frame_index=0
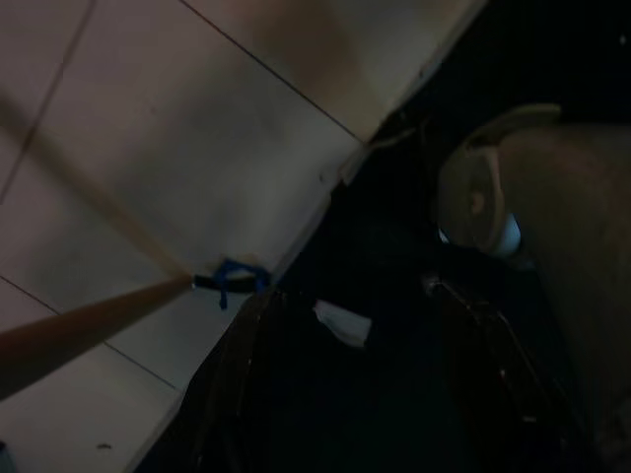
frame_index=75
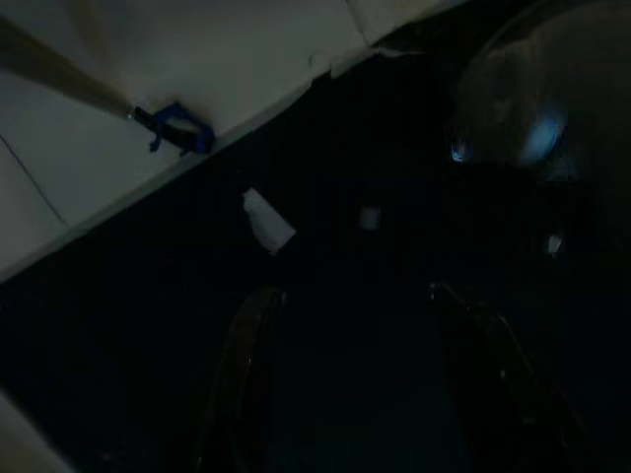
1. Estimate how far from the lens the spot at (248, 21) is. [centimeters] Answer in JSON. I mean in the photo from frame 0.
{"estimate_cm": 50.0}
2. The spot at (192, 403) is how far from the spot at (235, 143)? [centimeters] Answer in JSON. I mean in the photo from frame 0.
{"estimate_cm": 49.5}
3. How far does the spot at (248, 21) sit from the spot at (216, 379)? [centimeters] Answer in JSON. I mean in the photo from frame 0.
{"estimate_cm": 52.2}
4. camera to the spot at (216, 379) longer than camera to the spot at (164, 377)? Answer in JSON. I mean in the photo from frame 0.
{"estimate": false}
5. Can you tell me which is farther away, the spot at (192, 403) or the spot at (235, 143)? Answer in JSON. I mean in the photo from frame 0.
{"estimate": "spot at (235, 143)"}
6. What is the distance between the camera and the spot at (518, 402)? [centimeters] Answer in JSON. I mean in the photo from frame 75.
{"estimate_cm": 6.6}
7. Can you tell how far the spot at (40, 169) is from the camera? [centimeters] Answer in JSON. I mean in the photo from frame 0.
{"estimate_cm": 56.5}
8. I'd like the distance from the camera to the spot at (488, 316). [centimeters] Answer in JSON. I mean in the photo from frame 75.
{"estimate_cm": 8.4}
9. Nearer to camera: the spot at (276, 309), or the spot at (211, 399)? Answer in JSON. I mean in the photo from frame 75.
{"estimate": "spot at (211, 399)"}
